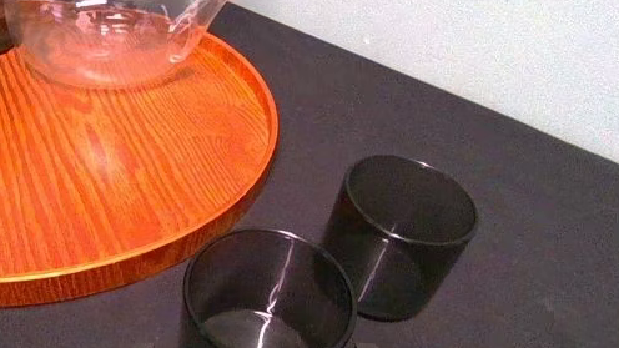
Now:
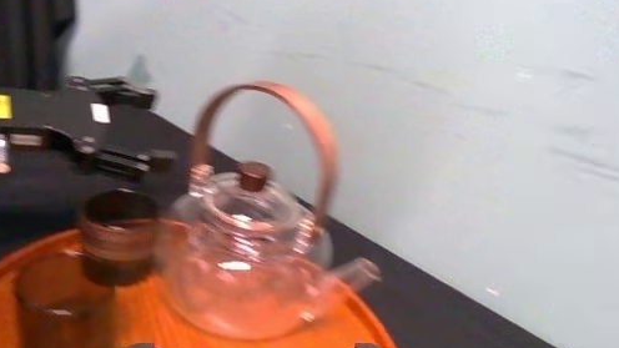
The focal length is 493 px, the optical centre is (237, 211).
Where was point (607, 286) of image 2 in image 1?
[465, 8]
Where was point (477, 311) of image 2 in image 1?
[353, 58]
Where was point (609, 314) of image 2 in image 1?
[467, 37]
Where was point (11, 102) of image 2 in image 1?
out of view
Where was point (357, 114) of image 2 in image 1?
out of view
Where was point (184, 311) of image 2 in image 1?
[46, 67]
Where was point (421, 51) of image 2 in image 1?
out of view
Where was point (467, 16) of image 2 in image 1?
out of view
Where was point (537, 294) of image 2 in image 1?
[406, 33]
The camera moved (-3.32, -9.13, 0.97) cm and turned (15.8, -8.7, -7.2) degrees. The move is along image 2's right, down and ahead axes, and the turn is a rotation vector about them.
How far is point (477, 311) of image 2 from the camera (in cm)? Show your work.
In image 1: (353, 58)
Lens distortion: small
Corrected for the turn = (353, 58) rotated by (-15.8, 8.7, 7.2) degrees = (439, 215)
Disparity in y = 215 - 311 = -96 px
Pixels from centre = 215 - 211 = 4 px
Depth = (focal length * move down - pixels from centre * move ahead) / disparity = (493 * (-9.13) - 4 * 0.97) / (-96) = (-4501.09 - 3.88) / (-96) = -4504.97 / (-96) = 46.9 cm
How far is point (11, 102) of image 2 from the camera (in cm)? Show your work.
In image 1: out of view, so can't triangulate
Depth ~ 37.0 cm
